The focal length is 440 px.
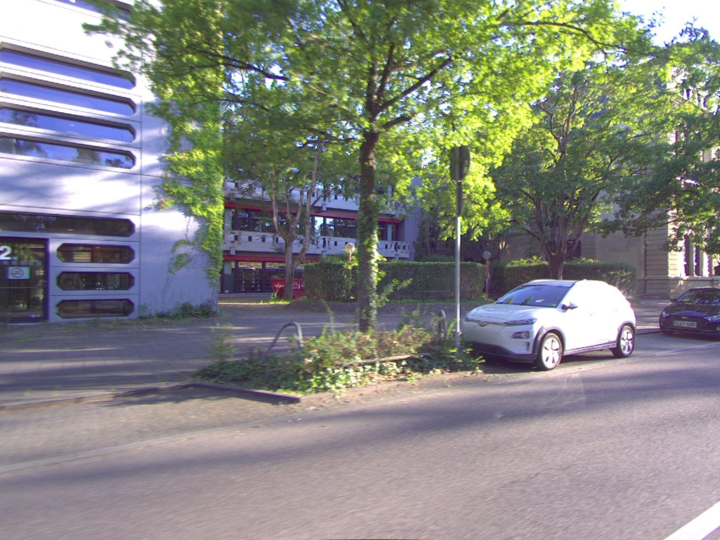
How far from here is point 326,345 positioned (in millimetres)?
6669

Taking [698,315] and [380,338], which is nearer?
[380,338]

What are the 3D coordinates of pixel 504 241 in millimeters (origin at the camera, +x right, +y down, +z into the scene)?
(16555, -3103, 50247)

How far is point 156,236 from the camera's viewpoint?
13669 millimetres

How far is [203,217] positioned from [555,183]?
15439mm

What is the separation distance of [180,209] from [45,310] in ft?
14.5

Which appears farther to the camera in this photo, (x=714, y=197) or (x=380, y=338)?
(x=714, y=197)

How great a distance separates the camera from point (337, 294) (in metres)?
20.1

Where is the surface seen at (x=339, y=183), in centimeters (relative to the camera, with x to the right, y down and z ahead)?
(-148, -594, 3177)

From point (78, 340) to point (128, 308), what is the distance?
5.23 meters

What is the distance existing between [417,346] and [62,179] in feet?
35.8

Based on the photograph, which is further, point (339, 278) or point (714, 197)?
point (339, 278)

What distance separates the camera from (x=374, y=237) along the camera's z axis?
7623mm

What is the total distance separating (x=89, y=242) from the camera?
42.2ft

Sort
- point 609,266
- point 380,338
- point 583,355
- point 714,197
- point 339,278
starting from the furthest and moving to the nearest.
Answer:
point 609,266 > point 339,278 > point 714,197 > point 583,355 > point 380,338

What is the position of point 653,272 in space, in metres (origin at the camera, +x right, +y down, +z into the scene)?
(24.82, 0.14, 36.57)

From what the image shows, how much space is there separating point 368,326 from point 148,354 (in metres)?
4.34

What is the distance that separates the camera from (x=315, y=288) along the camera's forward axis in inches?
848

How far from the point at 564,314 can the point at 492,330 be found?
1467mm

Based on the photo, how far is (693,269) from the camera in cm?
3995

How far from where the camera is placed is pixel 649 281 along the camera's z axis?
36.8 metres

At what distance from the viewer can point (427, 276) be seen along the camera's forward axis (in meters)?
20.3

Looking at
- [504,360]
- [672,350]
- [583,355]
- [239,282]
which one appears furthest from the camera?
[239,282]
